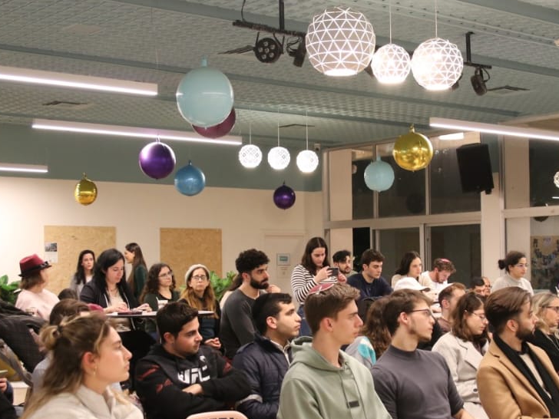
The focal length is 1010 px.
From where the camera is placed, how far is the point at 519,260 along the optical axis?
9466 millimetres

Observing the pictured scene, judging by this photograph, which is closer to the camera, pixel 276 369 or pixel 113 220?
pixel 276 369

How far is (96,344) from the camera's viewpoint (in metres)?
3.19

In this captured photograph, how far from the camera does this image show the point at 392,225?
17.3 metres

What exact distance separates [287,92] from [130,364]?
6.48 meters

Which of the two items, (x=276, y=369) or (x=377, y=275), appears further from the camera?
(x=377, y=275)

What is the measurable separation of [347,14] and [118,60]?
482 cm

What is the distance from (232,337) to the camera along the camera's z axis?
19.7ft

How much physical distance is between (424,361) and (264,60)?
4.25 m

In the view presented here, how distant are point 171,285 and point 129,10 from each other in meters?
2.42

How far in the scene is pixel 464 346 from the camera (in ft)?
17.3

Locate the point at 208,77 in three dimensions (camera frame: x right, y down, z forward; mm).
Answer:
(-500, -934, 7193)

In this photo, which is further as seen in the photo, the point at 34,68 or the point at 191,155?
the point at 191,155

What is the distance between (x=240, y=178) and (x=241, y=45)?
8013mm

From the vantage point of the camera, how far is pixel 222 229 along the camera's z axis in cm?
1754

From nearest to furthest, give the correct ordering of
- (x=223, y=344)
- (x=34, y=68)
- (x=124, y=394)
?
(x=124, y=394) < (x=223, y=344) < (x=34, y=68)

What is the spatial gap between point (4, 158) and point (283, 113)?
4403 mm

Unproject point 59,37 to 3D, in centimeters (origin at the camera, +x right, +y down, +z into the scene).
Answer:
(-207, -162, 967)

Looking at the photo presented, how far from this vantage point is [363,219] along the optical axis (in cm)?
1786

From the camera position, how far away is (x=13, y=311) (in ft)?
19.5

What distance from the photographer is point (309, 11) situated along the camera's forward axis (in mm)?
8735

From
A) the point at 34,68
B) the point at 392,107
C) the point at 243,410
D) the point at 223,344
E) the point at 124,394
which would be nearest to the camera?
the point at 124,394

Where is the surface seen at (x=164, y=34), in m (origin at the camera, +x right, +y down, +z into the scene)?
(-1.07, -1.63, 9.52)
